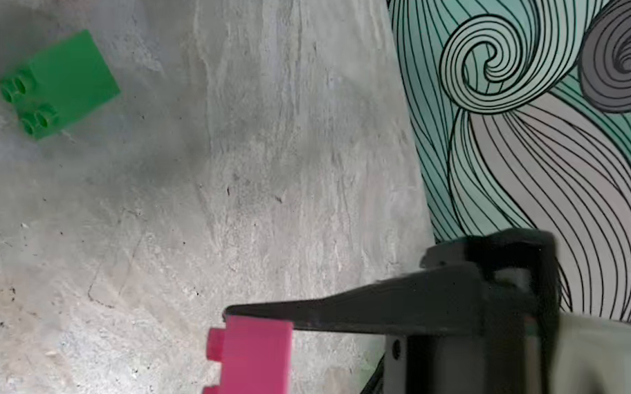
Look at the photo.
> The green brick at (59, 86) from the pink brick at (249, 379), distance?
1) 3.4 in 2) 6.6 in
2
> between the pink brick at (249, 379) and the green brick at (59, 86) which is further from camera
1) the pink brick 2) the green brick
2
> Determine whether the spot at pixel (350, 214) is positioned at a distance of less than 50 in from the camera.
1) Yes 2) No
1
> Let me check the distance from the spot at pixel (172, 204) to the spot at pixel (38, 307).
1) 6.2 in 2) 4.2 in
2
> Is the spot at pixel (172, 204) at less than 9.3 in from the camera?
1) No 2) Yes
1
